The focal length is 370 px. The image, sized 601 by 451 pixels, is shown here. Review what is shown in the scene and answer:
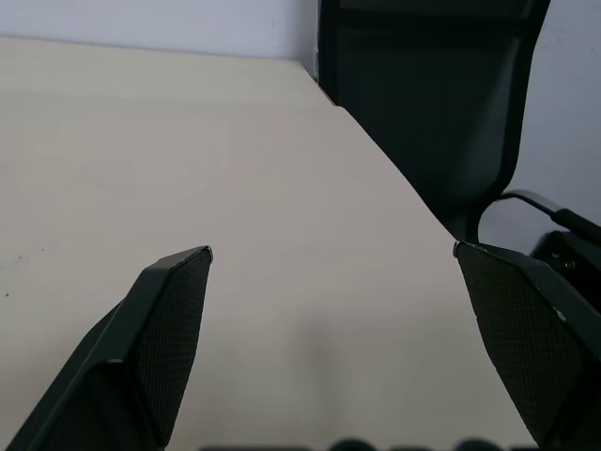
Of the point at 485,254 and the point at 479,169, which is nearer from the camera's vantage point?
the point at 485,254

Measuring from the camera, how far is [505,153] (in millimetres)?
814

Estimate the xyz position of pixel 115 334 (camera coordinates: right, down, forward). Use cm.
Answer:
(-3.1, 1.9, 6.3)

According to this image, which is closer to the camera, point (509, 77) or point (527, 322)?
point (527, 322)

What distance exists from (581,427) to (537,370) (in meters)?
0.010

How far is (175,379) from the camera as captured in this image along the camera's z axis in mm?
76

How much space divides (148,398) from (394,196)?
0.926 ft

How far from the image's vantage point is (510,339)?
3.05 inches

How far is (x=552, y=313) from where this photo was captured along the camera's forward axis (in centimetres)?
6.6

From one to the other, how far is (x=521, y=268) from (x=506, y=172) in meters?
0.875

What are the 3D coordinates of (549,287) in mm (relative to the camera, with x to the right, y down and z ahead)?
(49, 12, 70)

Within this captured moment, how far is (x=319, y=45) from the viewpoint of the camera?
2.024ft

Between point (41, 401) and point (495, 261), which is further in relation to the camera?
point (495, 261)

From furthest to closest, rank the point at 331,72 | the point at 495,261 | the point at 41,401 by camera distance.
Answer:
the point at 331,72 > the point at 495,261 > the point at 41,401

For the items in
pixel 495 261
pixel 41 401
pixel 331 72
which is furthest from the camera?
pixel 331 72

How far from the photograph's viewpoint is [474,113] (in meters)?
0.773

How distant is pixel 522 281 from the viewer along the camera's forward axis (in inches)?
2.89

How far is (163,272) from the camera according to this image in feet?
0.252

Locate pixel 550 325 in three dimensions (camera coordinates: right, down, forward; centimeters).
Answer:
(4.6, 1.8, 6.6)

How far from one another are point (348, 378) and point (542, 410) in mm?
102

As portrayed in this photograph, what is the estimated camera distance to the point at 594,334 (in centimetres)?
6.1
